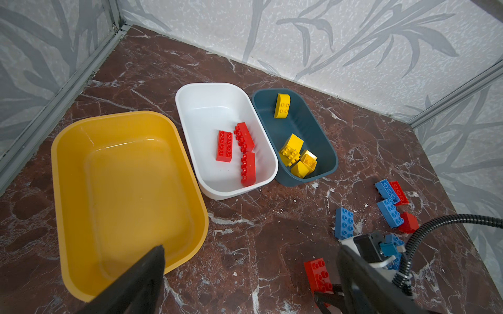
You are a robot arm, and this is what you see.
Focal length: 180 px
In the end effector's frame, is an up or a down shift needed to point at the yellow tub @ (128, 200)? It's down in the gripper's frame.
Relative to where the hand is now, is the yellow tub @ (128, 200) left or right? Left.
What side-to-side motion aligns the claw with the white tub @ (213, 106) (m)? About 0.086 m to the left, I think.
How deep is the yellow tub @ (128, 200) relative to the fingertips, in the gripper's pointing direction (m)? Close to 0.174 m.
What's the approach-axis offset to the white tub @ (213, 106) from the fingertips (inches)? 15.3 in or so.
